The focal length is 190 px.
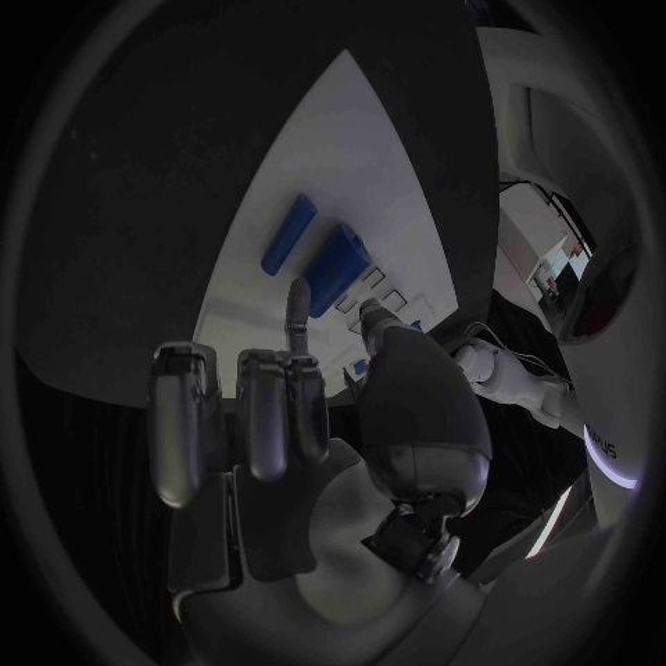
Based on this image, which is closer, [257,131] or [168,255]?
[257,131]

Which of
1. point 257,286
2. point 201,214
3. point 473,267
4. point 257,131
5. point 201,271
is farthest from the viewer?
point 473,267

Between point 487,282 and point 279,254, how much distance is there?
411mm

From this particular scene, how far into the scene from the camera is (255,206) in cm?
10.4

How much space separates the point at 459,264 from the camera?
0.738 feet

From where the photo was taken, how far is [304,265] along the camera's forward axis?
0.154 m

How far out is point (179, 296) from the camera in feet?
0.432

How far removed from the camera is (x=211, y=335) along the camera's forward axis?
6.64 inches

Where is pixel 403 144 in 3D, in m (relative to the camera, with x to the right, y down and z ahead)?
(0.052, -0.105, 0.100)

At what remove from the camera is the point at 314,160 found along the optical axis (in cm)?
9.5

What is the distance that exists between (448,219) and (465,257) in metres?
0.090

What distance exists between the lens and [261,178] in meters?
0.093

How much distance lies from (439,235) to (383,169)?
0.339ft

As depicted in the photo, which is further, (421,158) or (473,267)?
(473,267)

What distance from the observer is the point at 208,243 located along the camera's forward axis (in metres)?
0.111

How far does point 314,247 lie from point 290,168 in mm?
56

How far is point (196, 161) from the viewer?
72mm

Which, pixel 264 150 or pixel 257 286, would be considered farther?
pixel 257 286

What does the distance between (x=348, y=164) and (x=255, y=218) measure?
0.221 feet

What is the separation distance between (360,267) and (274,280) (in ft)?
0.243

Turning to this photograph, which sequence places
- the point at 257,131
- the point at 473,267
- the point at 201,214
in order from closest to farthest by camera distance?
1. the point at 257,131
2. the point at 201,214
3. the point at 473,267

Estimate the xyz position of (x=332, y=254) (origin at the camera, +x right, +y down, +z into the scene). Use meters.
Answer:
(0.003, -0.044, 0.128)

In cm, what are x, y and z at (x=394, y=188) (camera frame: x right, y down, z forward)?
(5.2, -8.9, 12.3)
